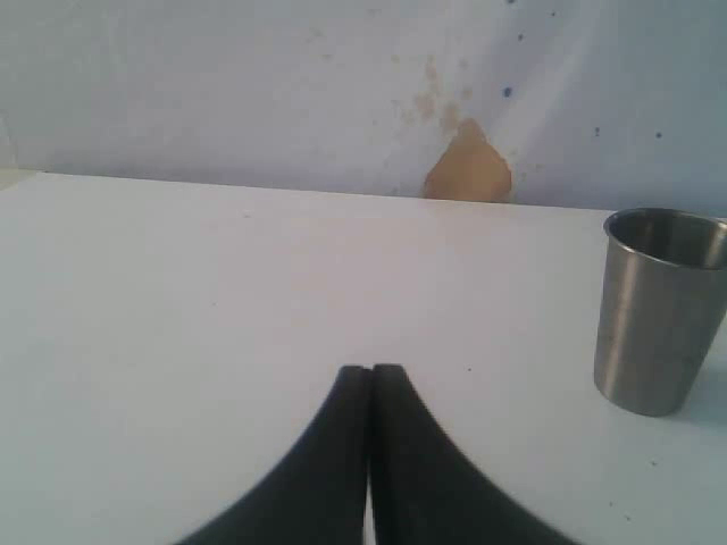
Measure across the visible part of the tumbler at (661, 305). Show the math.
Real span ≈ 13.4 cm
Edges: (654, 416), (669, 209)
Apparent span = √((669 − 654)² + (416 − 209)²) = 208 px
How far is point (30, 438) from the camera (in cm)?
33.2
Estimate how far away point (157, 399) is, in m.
0.366
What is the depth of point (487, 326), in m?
0.454
